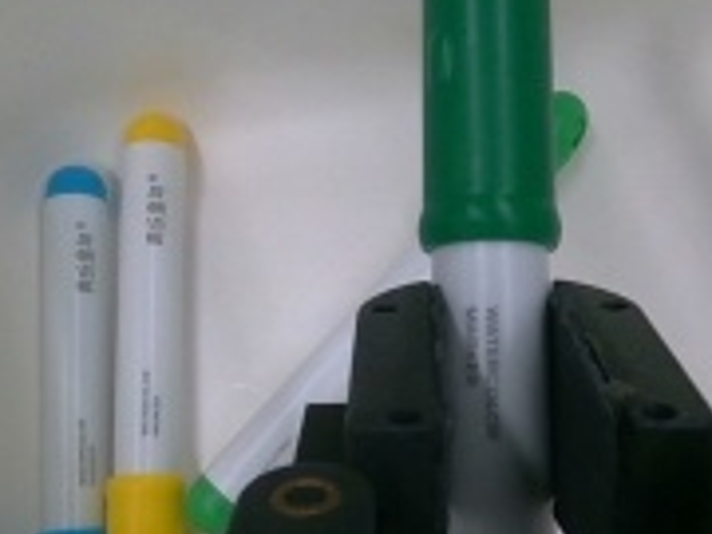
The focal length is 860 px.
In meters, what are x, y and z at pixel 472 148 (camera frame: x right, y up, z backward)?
(0.015, 0.015, -0.110)

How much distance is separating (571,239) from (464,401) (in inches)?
4.63

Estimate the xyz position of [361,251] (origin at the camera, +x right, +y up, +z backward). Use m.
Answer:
(0.002, 0.004, -0.213)

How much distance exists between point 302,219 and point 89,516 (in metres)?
0.084

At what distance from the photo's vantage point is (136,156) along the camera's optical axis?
0.210 m

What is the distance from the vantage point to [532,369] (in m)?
0.103

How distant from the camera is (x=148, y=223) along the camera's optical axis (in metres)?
0.206

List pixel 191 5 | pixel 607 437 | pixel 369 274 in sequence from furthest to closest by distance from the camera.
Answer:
pixel 369 274, pixel 191 5, pixel 607 437

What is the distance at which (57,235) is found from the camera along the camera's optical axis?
209 millimetres

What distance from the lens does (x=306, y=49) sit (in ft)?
0.676

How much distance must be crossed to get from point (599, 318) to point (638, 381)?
1.5 cm

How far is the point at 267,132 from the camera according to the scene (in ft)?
0.715

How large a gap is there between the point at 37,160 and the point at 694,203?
0.530 ft

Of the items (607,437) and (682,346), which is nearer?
(607,437)

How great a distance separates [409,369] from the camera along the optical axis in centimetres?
8.7

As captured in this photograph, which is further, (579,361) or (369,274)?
(369,274)

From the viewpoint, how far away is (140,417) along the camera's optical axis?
194mm

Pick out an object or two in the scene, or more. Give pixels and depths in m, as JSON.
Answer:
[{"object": "green-capped white marker", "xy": [488, 96], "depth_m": 0.110}]
